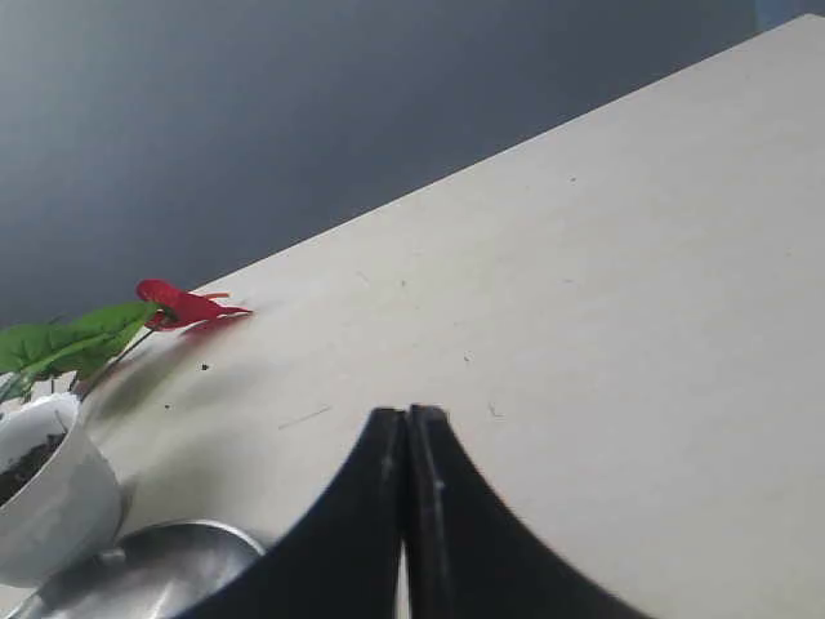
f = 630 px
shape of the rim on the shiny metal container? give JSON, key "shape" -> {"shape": "round"}
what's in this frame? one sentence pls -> A tilted view of a pale tabletop with a white pot holding a plant with green leaves and a red flower-like part, a shiny metal bowl or pot at the lower left, and dark gripper fingers at the bottom.
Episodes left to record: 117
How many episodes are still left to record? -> There are 117 episodes left to record.
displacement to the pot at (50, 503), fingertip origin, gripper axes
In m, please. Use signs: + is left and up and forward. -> (+0.215, -0.189, +0.219)
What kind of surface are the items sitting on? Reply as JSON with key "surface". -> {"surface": "pale, scuffed tabletop"}
